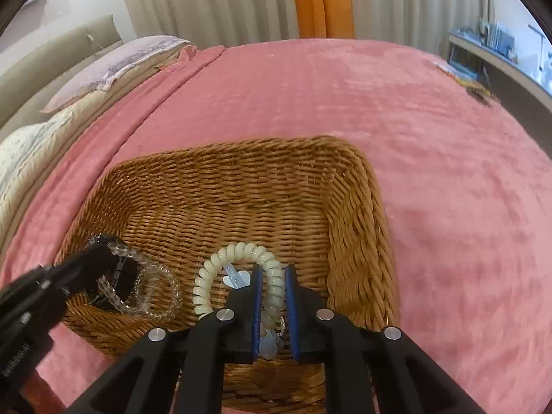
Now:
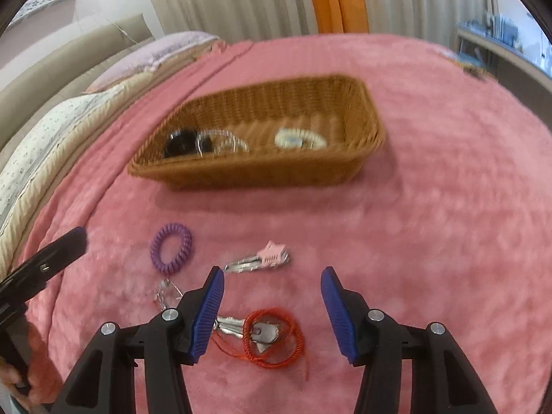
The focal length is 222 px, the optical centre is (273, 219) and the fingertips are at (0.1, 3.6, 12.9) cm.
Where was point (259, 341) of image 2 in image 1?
out of view
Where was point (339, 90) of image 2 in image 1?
[326, 169]
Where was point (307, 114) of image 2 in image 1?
[272, 208]
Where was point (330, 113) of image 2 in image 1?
[309, 207]
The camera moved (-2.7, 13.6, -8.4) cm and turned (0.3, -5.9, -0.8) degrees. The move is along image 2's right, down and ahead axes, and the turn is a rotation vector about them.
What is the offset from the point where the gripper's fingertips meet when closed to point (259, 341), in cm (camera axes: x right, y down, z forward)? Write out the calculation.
Match in image 1: out of view, so can't triangulate
Depth ≈ 13.4 cm
Right of the camera ≈ -1.0 cm
Down from the camera ≈ 8.3 cm
Offset = (right, down, depth) - fingertips = (-1.0, 8.3, 13.4) - (0.1, 3.6, 12.9) = (-1.1, 4.7, 0.5) cm
Would the fingertips close on that exact spot? no
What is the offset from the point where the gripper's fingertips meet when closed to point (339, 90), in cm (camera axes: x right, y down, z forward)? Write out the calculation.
Match in image 1: (326, 169)
Lens distortion: too large to triangulate
Depth ≈ 25.7 cm
Right of the camera ≈ 9.0 cm
Down from the camera ≈ -17.7 cm
Offset = (right, down, depth) - fingertips = (9.0, -17.7, 25.7) - (0.1, 3.6, 12.9) = (8.9, -21.3, 12.8) cm
Would the fingertips close on that exact spot? no
